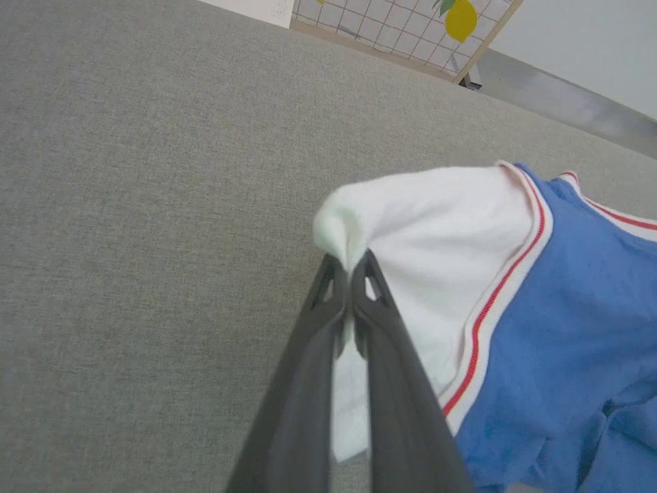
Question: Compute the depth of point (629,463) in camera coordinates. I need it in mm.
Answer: It's about 217 mm away.

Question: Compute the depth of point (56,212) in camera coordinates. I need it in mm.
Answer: It's about 183 mm away.

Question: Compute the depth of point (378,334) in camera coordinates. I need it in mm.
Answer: It's about 74 mm away.

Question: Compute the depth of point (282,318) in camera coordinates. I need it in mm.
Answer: It's about 196 mm away.

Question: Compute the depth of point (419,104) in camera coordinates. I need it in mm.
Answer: It's about 318 mm away.

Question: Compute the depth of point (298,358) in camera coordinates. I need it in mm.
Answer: It's about 68 mm away.

